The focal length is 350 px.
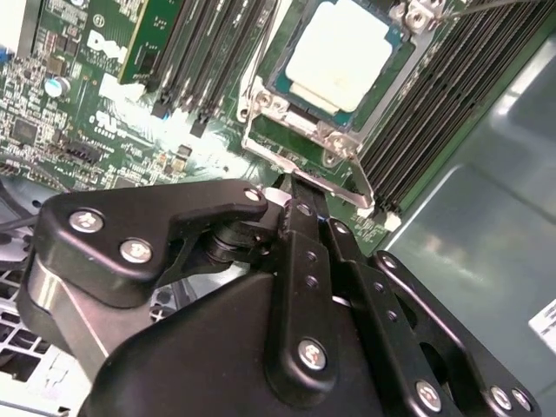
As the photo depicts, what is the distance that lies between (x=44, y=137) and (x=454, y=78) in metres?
0.227

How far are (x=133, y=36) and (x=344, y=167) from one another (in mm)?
128

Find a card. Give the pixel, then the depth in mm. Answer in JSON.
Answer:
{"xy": [156, 35], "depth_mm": 152}

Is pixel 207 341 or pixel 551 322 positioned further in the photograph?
pixel 551 322

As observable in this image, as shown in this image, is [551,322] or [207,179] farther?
[207,179]

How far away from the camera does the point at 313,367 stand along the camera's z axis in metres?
0.060

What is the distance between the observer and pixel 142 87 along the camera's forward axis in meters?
0.164

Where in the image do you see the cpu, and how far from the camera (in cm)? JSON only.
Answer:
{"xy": [340, 54], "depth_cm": 16.8}

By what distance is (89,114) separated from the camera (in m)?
0.185

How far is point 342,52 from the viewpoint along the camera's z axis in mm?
168

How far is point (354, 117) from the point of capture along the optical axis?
7.42 inches

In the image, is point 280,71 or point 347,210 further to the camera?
point 347,210

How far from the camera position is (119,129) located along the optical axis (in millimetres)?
190

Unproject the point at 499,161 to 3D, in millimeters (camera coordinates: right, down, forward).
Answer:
(114, -23, 175)

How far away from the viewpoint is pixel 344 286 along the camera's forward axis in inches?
3.95

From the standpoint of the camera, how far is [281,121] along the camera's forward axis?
186 millimetres

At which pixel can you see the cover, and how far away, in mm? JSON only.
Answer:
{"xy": [323, 130], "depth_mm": 190}

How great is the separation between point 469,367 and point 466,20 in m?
0.164

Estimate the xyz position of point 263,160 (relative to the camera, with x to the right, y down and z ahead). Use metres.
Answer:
(-0.007, -0.027, 0.202)

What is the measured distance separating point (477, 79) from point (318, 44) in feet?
0.295
